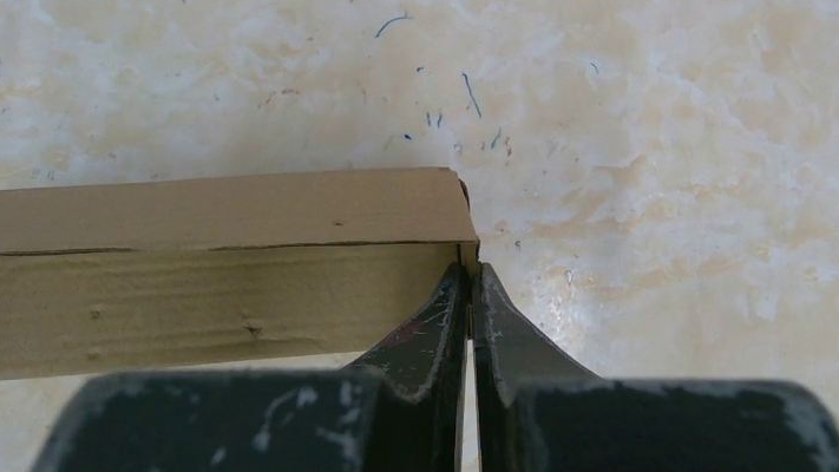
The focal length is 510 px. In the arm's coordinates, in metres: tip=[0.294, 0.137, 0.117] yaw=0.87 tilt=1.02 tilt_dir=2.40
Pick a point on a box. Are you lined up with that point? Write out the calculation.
Box: at (156, 275)
Going straight down, the gripper lands at: (460, 275)
Gap right in the image ≈ -0.091 m
Gap up in the image ≈ -0.002 m
Image right, in the arm's axes = (cos(yaw), sin(yaw)) = (cos(0.87), sin(0.87)) = (0.645, 0.764)
Image up, in the arm's axes = (-sin(yaw), cos(yaw)) = (-0.764, 0.645)
Move = gap right × image right + gap up × image up = -0.091 × (0.645, 0.764) + (-0.002) × (-0.764, 0.645) = (-0.057, -0.071) m
Goal = tip + move = (0.294, 0.137) + (-0.057, -0.071) = (0.237, 0.066) m
Length of the move = √((-0.057)² + (-0.071)²) = 0.091 m
Lined up (within 0.02 m)? 0.091 ≥ 0.02, so no
